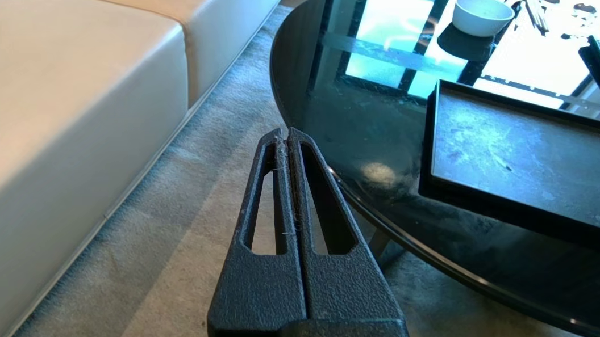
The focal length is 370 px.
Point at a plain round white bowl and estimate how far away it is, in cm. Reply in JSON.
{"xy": [482, 14], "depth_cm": 81.7}
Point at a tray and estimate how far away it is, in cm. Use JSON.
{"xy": [519, 165], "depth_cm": 51.5}
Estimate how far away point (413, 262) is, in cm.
90.1
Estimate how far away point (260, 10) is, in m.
1.28
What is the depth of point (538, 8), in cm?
89.9
